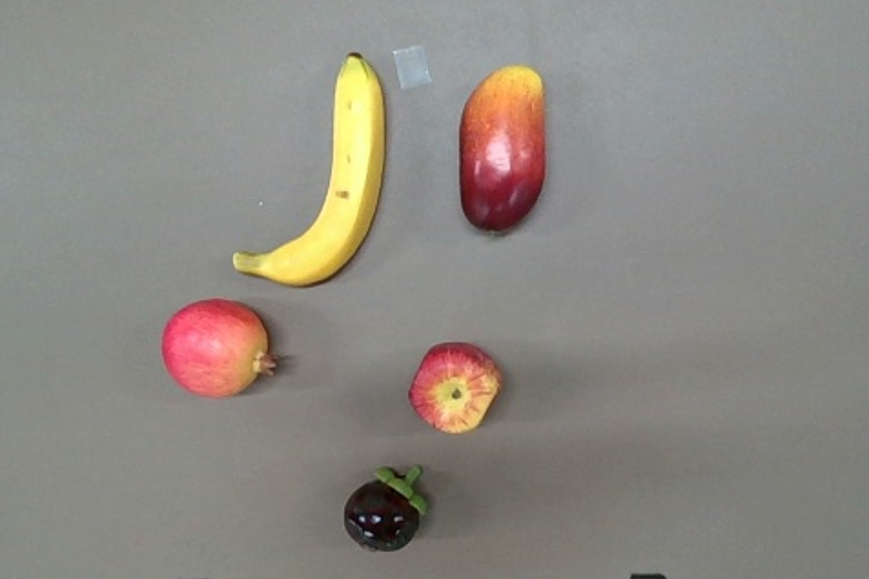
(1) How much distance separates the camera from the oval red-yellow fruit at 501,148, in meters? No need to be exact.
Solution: Around 0.50 m.
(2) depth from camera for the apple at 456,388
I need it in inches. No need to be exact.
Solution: Around 21 in.
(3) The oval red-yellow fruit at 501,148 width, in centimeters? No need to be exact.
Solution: Around 6 cm.
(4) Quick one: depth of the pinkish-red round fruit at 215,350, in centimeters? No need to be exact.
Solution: Around 52 cm.
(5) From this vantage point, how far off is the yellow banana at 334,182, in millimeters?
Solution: Around 532 mm.
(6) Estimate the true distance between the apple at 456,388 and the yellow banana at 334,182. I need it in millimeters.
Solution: Around 180 mm.
